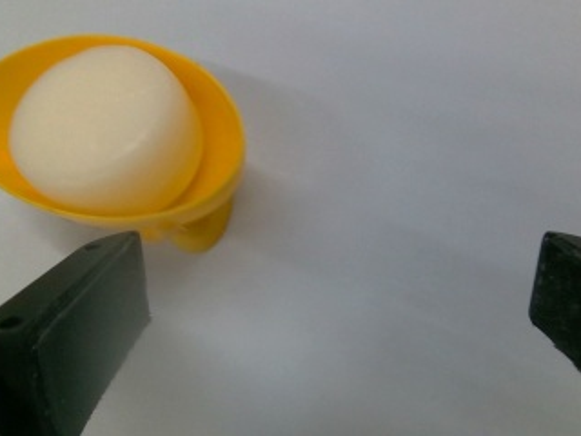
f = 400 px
<question>Can you see the orange bowl? Yes or no?</question>
<answer>yes</answer>
<question>depth from camera for the spot at x=480, y=418</question>
<answer>14.1 centimetres</answer>
<question>Find the counter and give the pixel.</question>
<answer>x=416, y=137</answer>
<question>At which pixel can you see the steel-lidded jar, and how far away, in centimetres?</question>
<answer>This image doesn't seem to have a steel-lidded jar in it.</answer>
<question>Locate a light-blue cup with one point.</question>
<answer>I don't see any light-blue cup in this image.</answer>
<question>the depth at the spot at x=556, y=51?</question>
<answer>18.8 centimetres</answer>
